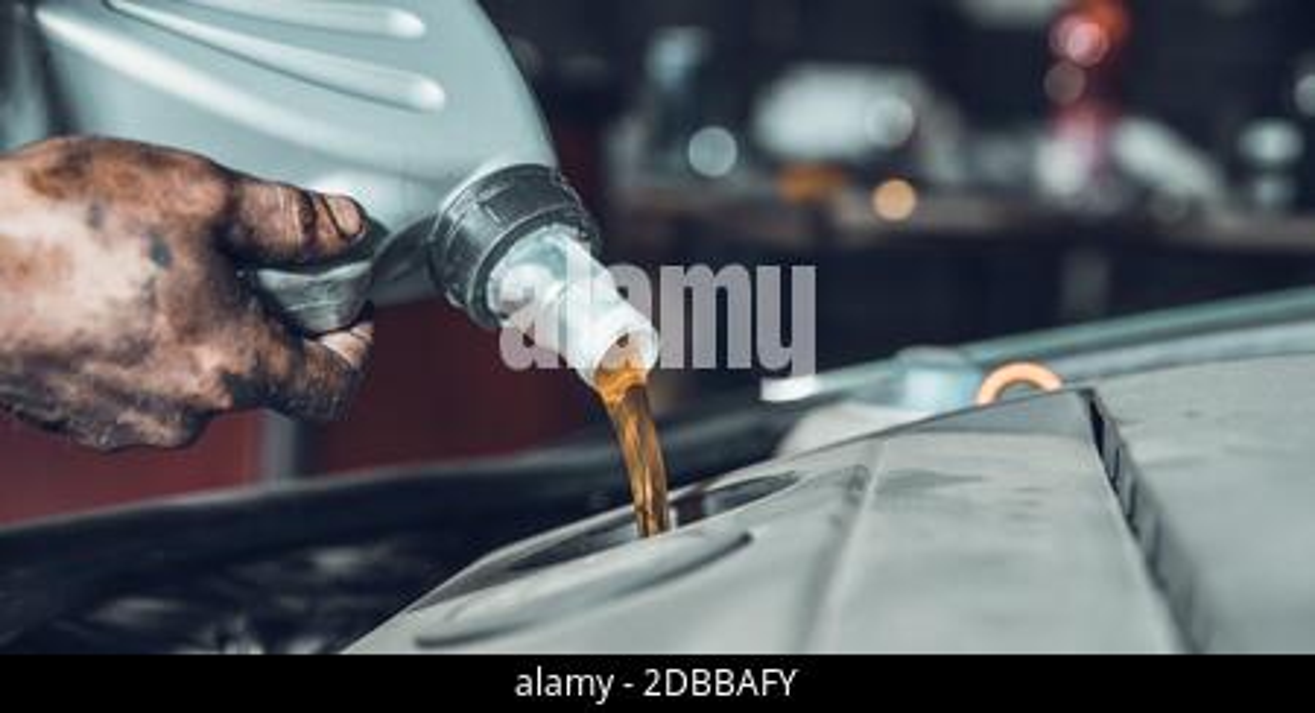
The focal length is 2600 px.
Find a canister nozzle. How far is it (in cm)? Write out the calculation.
Location: (539, 270)
Endpoints: (460, 200), (650, 366)
Size in pixels = √((650 - 460)² + (366 - 200)²) = 252 px
Real size ≈ 8.0 cm
Distance from the camera = focal length · real size / size in pixels = 2600 · 8.0 / 252 = 82.5 cm
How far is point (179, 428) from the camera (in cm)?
79.8
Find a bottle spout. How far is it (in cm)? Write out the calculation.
Location: (571, 305)
Endpoints: (507, 255), (650, 369)
Size in pixels = √((650 - 507)² + (369 - 255)²) = 183 px
Real size ≈ 5.7 cm
Distance from the camera = focal length · real size / size in pixels = 2600 · 5.7 / 183 = 81.0 cm
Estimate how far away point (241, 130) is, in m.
0.868
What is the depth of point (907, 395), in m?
1.014
